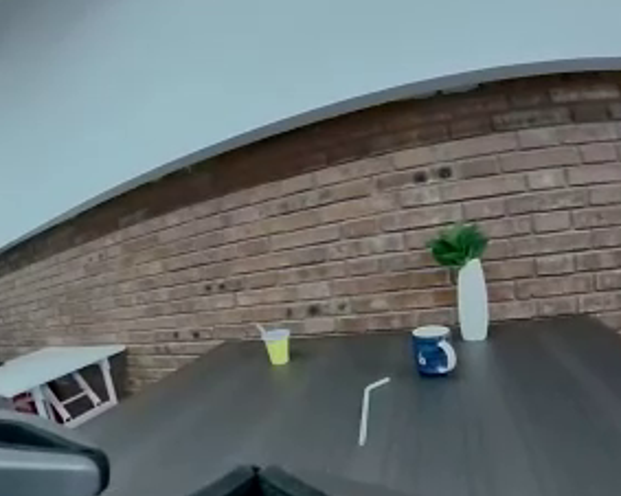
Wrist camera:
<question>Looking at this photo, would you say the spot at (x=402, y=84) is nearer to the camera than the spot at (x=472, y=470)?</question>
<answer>No.</answer>
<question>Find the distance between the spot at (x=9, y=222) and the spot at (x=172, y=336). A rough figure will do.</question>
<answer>51 inches.</answer>
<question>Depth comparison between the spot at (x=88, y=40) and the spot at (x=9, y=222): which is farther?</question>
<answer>The spot at (x=9, y=222).</answer>
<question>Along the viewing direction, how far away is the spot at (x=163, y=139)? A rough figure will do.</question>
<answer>43 inches.</answer>
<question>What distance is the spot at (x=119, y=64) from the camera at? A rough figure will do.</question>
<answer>45 inches.</answer>
